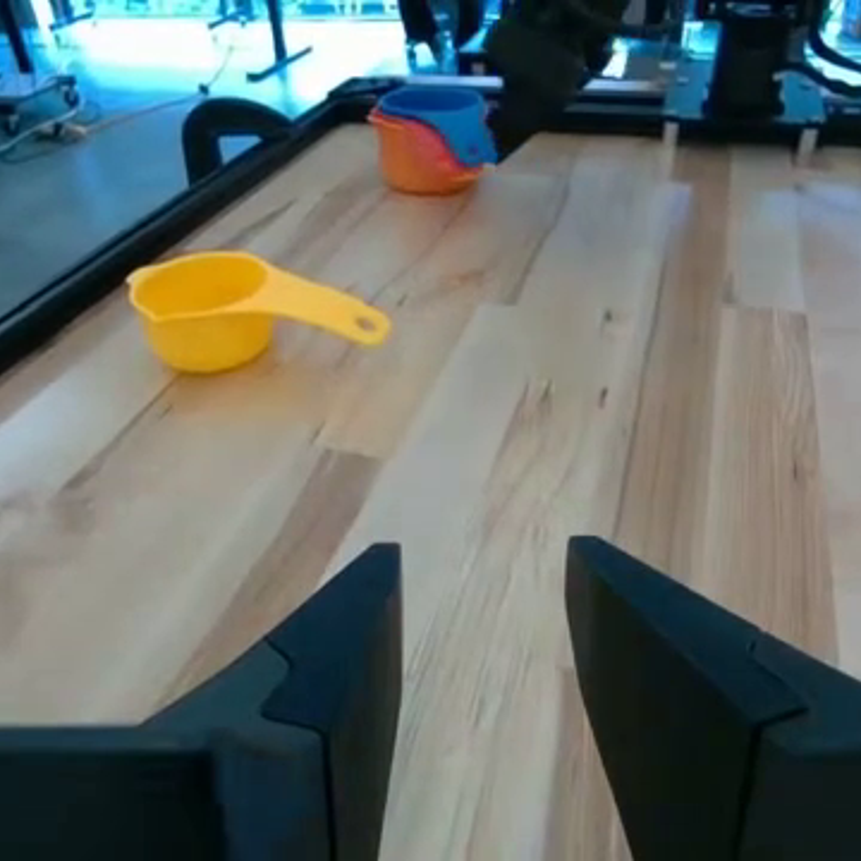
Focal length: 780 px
the yellow cup distance along gripper axis ... 0.33 m
the yellow cup horizontal offset from tool tip ... left by 0.12 m
